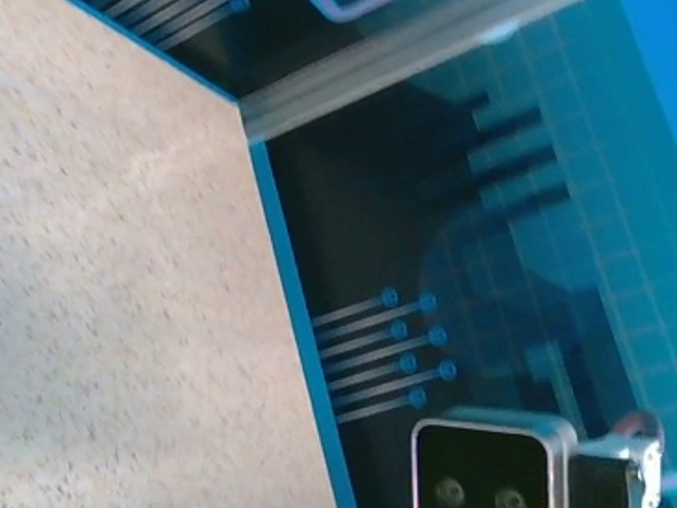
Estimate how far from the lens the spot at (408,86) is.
Approx. 80.9 cm
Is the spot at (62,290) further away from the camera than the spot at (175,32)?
No
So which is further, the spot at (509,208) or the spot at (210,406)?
The spot at (509,208)
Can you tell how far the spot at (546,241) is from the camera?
Approx. 72.5 cm
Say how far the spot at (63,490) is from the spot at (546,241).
Approx. 50.6 cm
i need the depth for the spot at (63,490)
Approx. 40.8 cm
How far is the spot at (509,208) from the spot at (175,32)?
Approx. 37.3 cm
